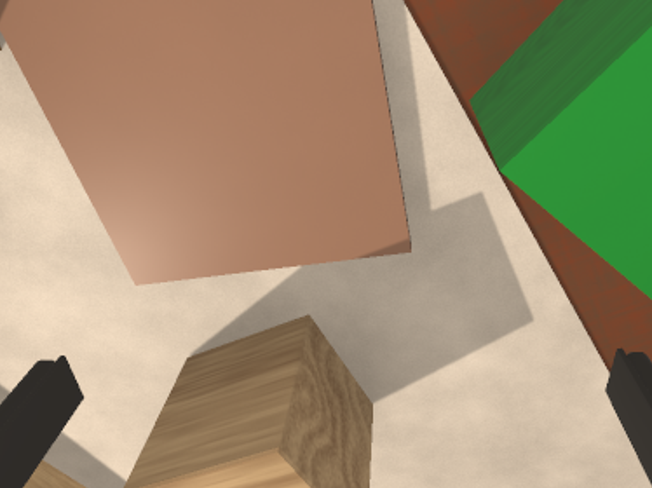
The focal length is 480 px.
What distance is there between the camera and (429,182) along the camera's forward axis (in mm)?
166

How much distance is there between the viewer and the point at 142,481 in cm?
17.8

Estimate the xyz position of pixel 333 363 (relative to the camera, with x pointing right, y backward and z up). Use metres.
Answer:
(0.005, -0.211, -0.050)

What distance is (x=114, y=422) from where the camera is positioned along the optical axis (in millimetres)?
262

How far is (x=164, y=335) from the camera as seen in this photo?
22.4cm

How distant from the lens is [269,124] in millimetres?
155

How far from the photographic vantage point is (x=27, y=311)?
0.224 metres

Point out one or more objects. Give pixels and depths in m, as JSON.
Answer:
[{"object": "tile", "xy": [218, 98], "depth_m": 0.152}]

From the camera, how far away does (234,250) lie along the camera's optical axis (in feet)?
0.603

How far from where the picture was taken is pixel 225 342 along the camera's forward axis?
0.728 feet
